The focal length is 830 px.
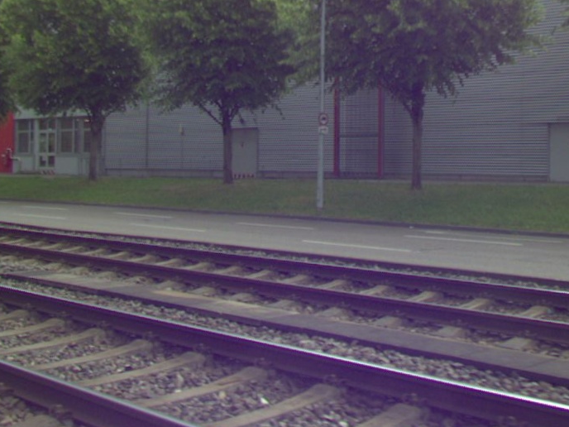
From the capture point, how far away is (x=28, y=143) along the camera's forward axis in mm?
56334

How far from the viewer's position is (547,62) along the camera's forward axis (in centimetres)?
3093

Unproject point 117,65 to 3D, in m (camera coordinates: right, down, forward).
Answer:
(-7.52, -6.57, 37.89)

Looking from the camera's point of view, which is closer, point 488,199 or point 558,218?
point 558,218

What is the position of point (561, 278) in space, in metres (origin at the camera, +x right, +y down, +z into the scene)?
(3.65, 0.83, 10.72)

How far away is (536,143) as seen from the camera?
3143 centimetres

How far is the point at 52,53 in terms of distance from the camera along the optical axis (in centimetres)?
3635

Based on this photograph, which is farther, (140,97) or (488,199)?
(140,97)

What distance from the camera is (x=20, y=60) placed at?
125 ft

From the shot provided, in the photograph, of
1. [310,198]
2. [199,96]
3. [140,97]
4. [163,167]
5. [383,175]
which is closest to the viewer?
[310,198]

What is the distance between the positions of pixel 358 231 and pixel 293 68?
1141 centimetres

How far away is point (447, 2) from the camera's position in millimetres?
24382

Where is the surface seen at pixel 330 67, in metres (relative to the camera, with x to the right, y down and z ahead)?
(1.48, -4.46, 25.68)

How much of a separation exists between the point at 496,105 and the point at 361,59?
30.2 feet

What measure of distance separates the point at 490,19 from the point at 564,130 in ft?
23.1

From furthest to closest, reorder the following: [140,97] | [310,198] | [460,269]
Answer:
[140,97] → [310,198] → [460,269]

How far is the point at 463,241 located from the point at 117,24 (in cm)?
2408

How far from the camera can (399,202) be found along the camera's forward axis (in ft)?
84.1

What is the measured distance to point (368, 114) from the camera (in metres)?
36.8

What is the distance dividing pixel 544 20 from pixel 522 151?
6.90 m

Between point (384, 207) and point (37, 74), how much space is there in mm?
20388

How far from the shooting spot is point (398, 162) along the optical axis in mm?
35873

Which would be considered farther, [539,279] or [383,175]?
[383,175]
